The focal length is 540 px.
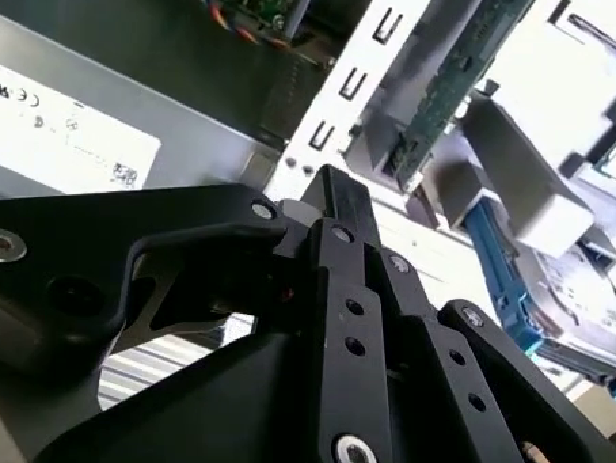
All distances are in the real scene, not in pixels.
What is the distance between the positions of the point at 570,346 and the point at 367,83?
18.1cm

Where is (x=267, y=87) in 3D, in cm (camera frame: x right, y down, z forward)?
(-2.0, -7.1, 26.4)

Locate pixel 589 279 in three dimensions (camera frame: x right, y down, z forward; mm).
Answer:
(181, 30, 342)

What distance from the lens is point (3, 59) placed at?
197 mm

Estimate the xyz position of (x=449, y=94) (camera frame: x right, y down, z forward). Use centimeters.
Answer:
(7.9, -7.6, 29.4)

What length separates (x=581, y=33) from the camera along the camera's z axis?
0.31m

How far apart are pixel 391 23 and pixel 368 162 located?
21.1 cm

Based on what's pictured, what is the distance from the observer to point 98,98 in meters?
0.20

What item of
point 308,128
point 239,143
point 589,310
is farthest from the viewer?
point 589,310

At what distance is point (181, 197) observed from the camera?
10.1 cm

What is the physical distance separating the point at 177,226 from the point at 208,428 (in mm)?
39

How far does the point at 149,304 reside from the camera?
96 mm

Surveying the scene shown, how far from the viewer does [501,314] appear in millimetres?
288

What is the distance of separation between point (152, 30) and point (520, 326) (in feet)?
0.75

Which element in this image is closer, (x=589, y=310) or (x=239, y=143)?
(x=239, y=143)

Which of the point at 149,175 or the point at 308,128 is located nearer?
the point at 308,128

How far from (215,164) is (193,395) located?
0.519ft

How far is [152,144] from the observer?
0.21 meters

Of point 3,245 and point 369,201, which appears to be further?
point 369,201

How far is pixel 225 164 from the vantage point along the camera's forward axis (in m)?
0.22

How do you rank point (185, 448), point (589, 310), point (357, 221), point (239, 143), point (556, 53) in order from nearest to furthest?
point (185, 448)
point (357, 221)
point (239, 143)
point (589, 310)
point (556, 53)

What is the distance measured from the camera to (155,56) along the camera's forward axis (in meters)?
0.23

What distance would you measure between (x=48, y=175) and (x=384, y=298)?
6.74 inches
